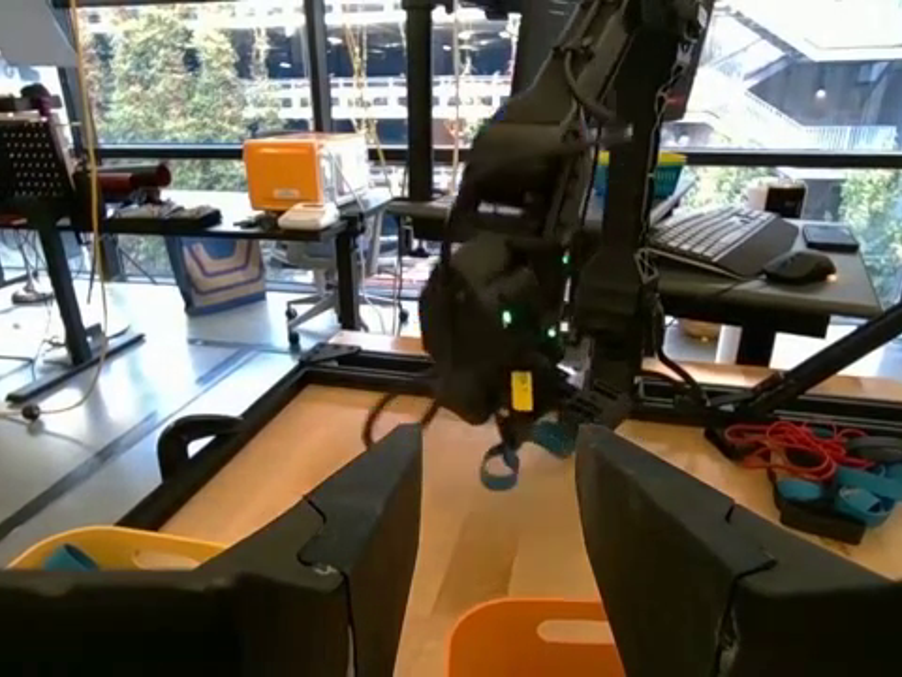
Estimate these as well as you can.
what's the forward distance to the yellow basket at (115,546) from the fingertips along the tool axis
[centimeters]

roughly 20.8cm

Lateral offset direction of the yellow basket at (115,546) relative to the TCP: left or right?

left

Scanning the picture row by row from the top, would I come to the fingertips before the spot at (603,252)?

no

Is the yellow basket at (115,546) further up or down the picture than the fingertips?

down

